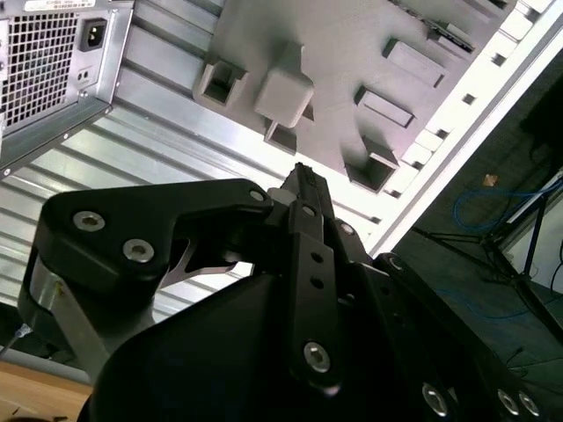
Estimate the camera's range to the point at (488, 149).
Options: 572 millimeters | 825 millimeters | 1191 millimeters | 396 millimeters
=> 1191 millimeters
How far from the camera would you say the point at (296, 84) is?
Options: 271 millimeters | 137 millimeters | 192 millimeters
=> 192 millimeters
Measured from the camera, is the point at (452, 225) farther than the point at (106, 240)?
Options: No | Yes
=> Yes
